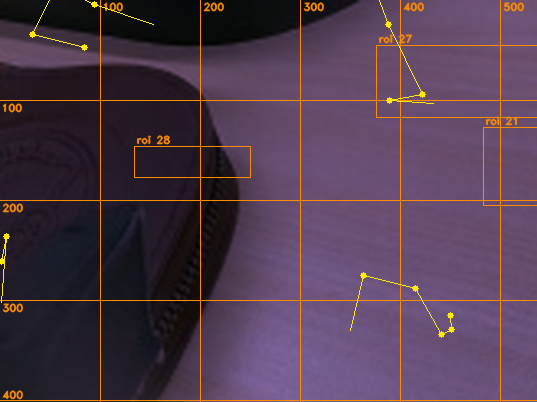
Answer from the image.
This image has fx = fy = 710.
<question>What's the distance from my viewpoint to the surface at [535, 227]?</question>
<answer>167 mm</answer>
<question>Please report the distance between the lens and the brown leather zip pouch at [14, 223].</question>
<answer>175 mm</answer>
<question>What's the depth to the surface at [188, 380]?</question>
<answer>169 mm</answer>
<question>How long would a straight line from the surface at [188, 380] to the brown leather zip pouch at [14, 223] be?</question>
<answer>56 mm</answer>
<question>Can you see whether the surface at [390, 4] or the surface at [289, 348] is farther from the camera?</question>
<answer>The surface at [390, 4]</answer>
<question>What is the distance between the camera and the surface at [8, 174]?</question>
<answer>185 mm</answer>
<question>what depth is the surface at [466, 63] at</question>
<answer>201 mm</answer>
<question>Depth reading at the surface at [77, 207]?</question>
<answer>173 mm</answer>
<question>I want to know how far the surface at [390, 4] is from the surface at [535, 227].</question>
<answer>92 mm</answer>
